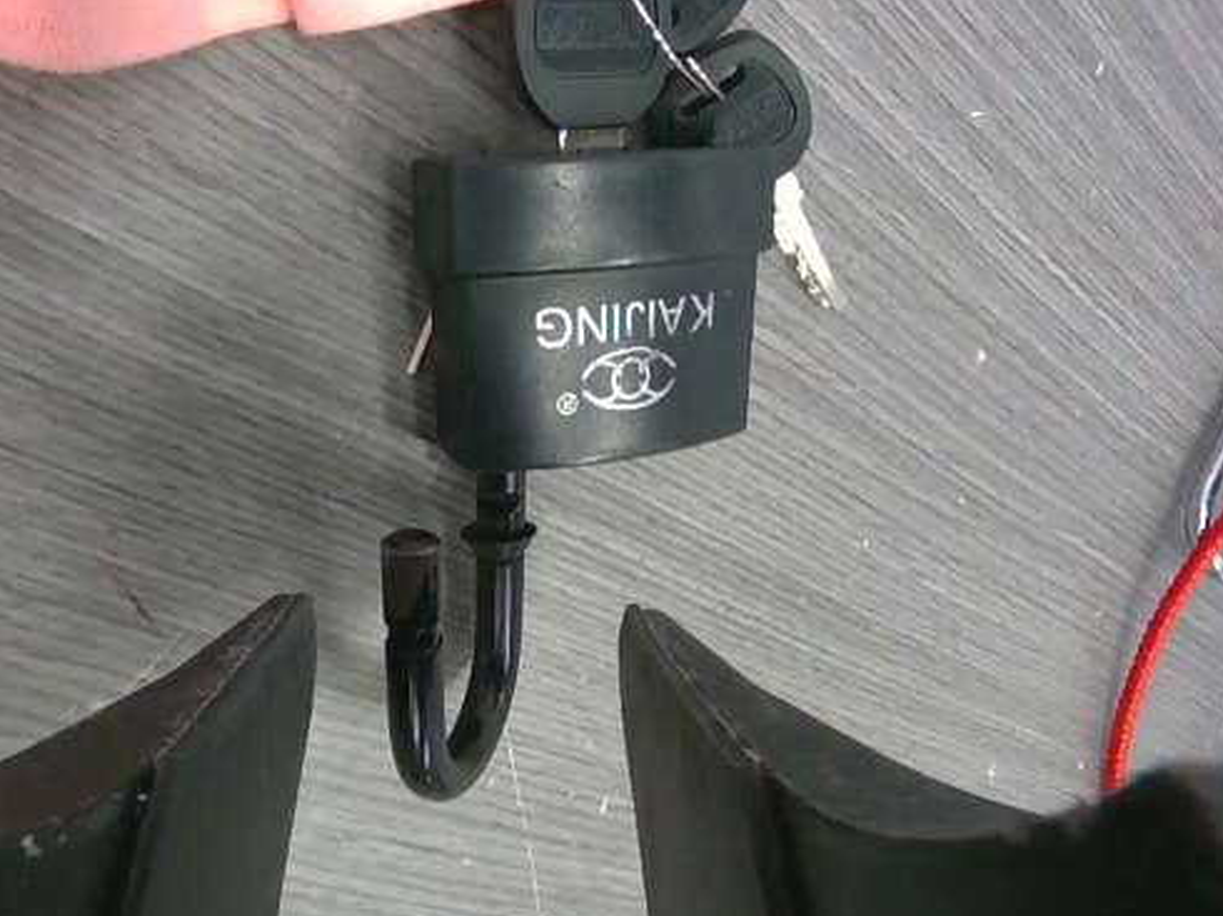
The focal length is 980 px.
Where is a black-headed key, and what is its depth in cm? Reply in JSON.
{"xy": [590, 58], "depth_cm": 14.2}
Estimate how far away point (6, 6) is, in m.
0.11
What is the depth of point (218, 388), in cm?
15.0
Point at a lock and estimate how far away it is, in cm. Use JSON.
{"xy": [590, 278], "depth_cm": 14.4}
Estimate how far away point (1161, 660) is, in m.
0.30
